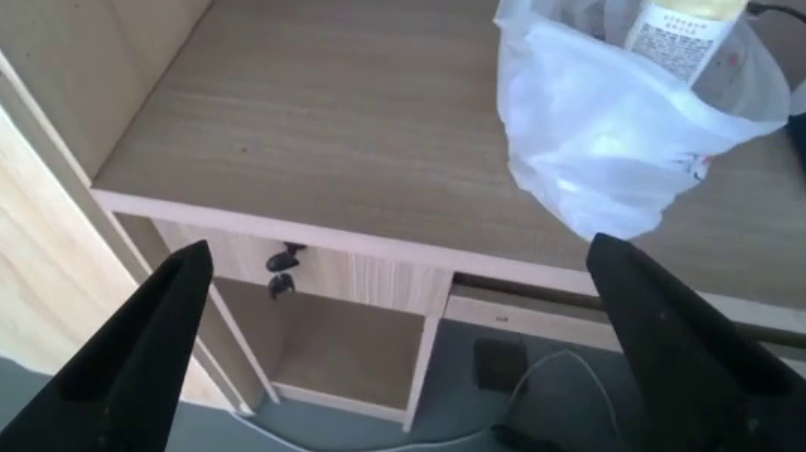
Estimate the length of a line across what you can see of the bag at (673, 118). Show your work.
True span ≈ 21.1 cm
Edges: (501, 118), (787, 118)
Span in the image = 787 - 501 = 286 px
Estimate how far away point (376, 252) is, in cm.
41.0
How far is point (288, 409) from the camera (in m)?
1.05
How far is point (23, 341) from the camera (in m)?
0.86
